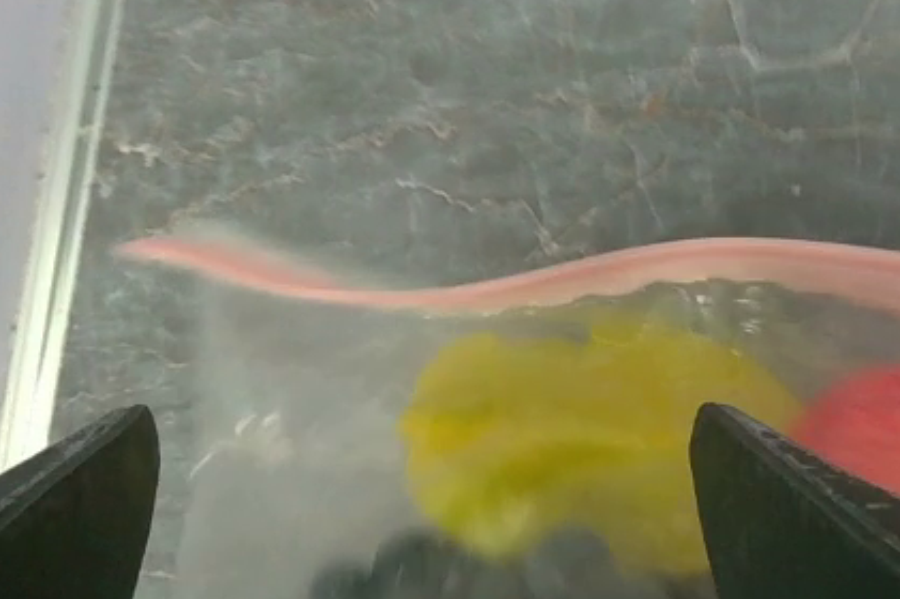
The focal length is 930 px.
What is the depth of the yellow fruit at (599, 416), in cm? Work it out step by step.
Physical span ~ 6.7 cm
Endpoints: (588, 526), (610, 311)
Span in pixels = sqrt((610 - 588)**2 + (526 - 311)**2) = 216 px
Depth = focal length * physical span / span in pixels = 930 * 6.7 / 216 = 28.8 cm
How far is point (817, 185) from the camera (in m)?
0.260
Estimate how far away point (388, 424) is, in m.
0.318
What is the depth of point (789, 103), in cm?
26.3
